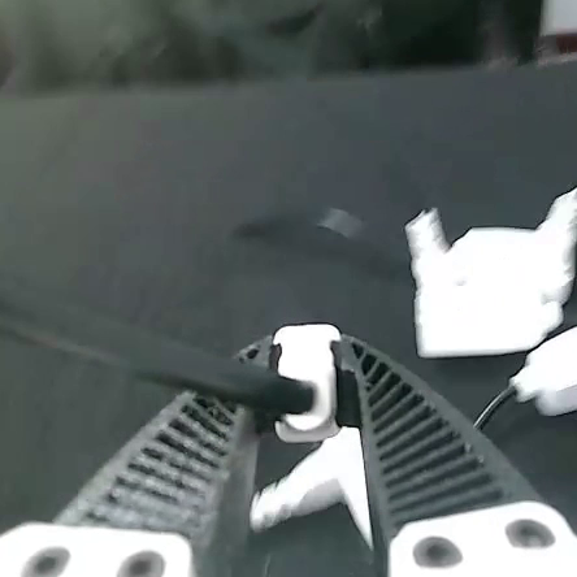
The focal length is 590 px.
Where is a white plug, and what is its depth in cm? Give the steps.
Position in the image: (491, 291)
Edges: (416, 283), (574, 267)
Size in the image = sqrt((574 - 416)**2 + (283 - 267)**2) = 159 px
Real size ~ 7.1 cm
Depth = focal length * real size / size in the image = 590 * 7.1 / 159 = 26.3 cm
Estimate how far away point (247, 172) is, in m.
0.35
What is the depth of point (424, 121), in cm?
34.9
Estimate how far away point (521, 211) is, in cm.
29.4
